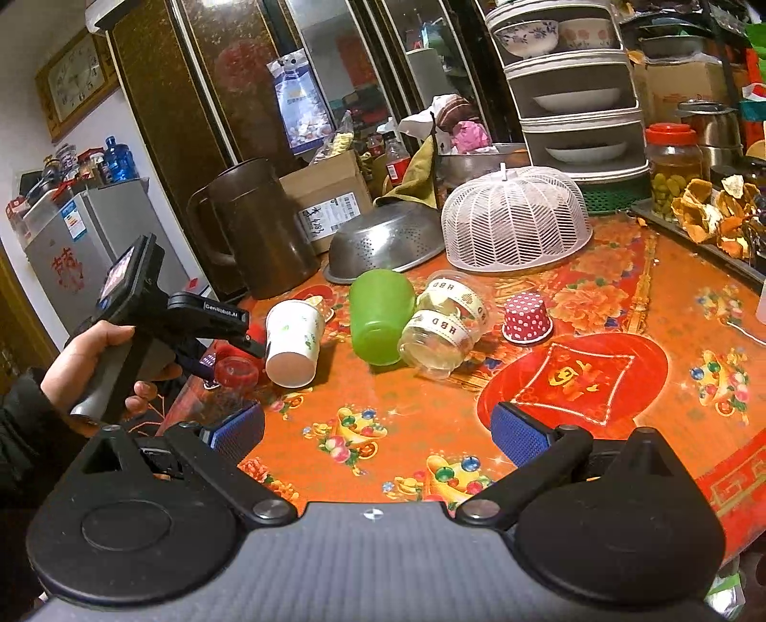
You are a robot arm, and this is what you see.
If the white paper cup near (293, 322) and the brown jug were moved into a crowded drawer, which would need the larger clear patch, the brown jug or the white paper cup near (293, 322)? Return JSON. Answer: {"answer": "the brown jug"}
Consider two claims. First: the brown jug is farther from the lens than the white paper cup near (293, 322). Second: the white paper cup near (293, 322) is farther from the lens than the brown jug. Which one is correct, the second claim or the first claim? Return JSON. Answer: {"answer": "the first claim"}
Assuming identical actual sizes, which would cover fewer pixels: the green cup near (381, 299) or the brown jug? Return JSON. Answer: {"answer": "the brown jug"}
